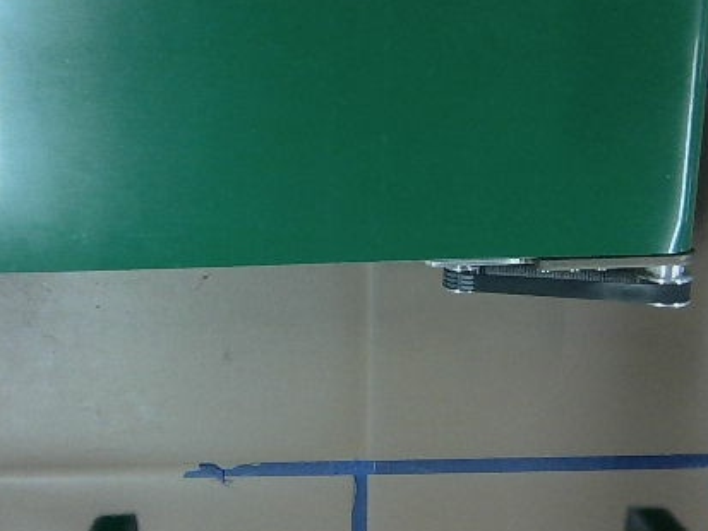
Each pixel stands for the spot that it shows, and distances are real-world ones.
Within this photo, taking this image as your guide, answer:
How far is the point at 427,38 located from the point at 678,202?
14.7 cm

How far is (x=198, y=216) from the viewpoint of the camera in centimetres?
38.4

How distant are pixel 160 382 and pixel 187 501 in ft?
0.279

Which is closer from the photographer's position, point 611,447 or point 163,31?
point 163,31

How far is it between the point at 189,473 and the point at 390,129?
269 millimetres

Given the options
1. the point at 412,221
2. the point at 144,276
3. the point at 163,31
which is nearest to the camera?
the point at 163,31

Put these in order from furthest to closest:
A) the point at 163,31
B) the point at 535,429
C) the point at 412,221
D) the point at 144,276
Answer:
the point at 535,429 > the point at 144,276 > the point at 412,221 > the point at 163,31

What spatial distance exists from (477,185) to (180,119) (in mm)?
146

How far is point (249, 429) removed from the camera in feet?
1.647

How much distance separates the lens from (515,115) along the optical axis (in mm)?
377

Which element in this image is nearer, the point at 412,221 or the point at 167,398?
the point at 412,221

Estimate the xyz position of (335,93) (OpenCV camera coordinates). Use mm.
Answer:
(-9, -81, 370)

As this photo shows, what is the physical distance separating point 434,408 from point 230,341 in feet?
0.441

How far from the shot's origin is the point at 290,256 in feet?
1.284

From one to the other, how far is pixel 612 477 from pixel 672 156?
235 millimetres

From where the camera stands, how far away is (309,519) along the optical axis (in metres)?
0.524

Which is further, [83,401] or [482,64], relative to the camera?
[83,401]

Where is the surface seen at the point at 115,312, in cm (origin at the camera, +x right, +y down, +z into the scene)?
(-14.4, 2.8, 47.5)

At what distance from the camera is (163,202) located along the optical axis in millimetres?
381

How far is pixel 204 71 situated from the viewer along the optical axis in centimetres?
36.4

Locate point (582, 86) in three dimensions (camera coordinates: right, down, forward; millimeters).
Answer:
(107, -84, 374)

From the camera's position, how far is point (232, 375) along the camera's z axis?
1.609 feet

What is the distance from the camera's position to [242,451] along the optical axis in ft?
1.662
